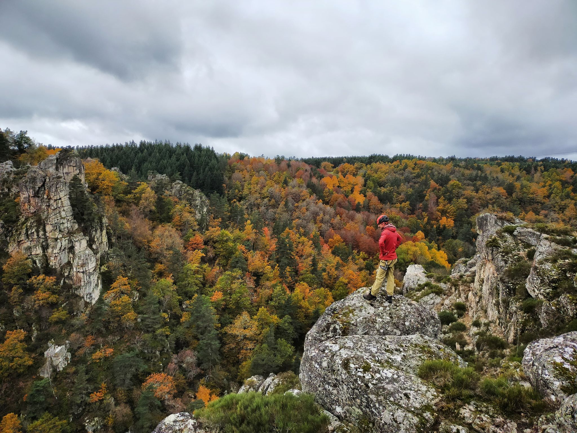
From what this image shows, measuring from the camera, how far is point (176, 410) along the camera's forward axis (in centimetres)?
3197

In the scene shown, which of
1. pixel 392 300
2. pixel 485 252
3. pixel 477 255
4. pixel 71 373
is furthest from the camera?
pixel 71 373

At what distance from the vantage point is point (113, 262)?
4481 centimetres

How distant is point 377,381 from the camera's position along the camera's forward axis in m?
6.15

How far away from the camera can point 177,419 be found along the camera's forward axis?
24.2 feet

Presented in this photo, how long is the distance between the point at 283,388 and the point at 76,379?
35.6 meters

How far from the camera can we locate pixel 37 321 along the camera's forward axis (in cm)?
3444

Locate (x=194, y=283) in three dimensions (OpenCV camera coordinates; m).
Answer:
(-18.48, 13.21, 49.72)

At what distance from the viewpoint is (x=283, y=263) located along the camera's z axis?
196 feet

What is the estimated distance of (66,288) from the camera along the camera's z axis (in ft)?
127

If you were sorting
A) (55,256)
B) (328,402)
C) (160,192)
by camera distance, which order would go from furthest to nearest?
1. (160,192)
2. (55,256)
3. (328,402)

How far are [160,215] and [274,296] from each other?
36752 mm

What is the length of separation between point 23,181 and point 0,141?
879 inches

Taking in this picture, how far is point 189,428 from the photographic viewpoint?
680 cm

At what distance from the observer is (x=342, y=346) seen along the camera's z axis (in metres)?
7.50

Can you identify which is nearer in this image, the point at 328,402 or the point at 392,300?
the point at 328,402

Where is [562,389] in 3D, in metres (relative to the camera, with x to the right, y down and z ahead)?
(5.17, 3.26, 4.77)

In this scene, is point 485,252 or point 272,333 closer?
point 485,252

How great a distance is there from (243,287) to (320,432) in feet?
149

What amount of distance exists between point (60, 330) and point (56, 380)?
6.26 metres

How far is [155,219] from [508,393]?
2726 inches

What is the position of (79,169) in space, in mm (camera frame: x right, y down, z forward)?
(-38604, -8732, 46781)

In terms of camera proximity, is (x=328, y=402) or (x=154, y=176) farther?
(x=154, y=176)
